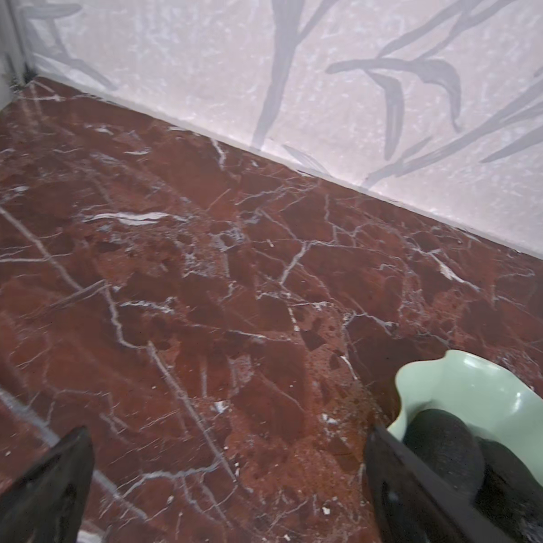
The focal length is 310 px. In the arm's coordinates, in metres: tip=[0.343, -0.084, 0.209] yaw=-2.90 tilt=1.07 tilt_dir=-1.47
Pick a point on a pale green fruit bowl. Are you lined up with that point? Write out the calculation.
Pale green fruit bowl: at (499, 390)
Spot straight below the gripper: (165, 471)
Offset right in the image ≈ 0.327 m
Offset up in the image ≈ 0.064 m
Image right, in the arm's axes = (cos(yaw), sin(yaw)) = (cos(-2.90), sin(-2.90)) = (-0.971, -0.239)
Image up, in the arm's axes = (-sin(yaw), cos(yaw)) = (0.239, -0.971)
Move = offset right * image right + offset up * image up = 0.327 * (-0.971, -0.239) + 0.064 * (0.239, -0.971) = (-0.302, -0.140) m
Goal = tip + move = (0.343, -0.084) + (-0.302, -0.140) = (0.041, -0.224) m
Distance to move = sqrt((-0.302)^2 + (-0.140)^2) = 0.333 m
Lined up (within 0.02 m)? 0.333 >= 0.02, so no
